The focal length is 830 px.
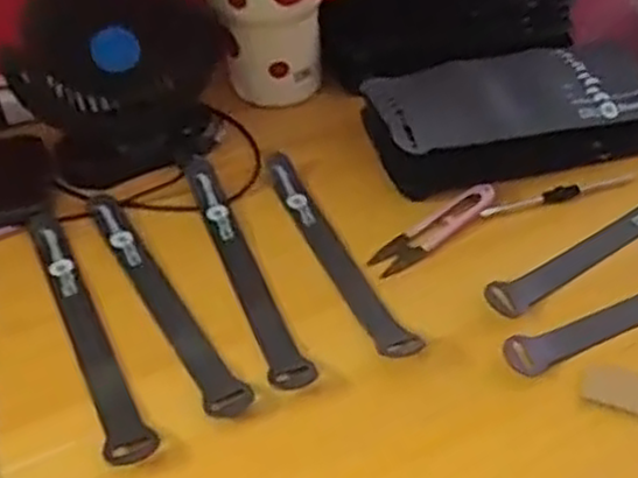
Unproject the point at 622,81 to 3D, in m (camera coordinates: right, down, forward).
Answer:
(0.219, -0.115, 0.577)

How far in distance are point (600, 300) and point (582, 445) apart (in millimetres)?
97

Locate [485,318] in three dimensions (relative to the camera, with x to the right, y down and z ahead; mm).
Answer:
(99, 48, 489)

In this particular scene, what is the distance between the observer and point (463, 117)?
56.5cm

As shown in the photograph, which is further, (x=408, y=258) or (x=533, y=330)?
(x=408, y=258)

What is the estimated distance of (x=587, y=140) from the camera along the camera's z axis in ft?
1.887

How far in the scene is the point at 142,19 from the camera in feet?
1.827

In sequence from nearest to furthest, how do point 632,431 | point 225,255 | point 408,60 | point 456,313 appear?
point 632,431 → point 456,313 → point 225,255 → point 408,60

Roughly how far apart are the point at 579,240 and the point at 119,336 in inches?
11.52

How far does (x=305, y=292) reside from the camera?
528mm

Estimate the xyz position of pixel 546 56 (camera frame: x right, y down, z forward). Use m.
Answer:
(0.170, -0.137, 0.605)

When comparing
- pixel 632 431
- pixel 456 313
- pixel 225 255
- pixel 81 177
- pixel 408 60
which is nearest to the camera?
pixel 632 431

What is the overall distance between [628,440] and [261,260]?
9.86 inches

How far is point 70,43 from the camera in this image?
55.9cm

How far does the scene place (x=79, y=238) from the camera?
569mm

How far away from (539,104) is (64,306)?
1.093 ft

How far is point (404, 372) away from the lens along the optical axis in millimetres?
474

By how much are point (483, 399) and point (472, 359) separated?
25mm

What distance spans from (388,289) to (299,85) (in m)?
0.197

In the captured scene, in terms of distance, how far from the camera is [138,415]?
475mm

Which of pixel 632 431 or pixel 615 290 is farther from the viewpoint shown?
pixel 615 290

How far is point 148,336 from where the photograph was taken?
0.512 m

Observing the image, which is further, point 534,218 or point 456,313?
point 534,218
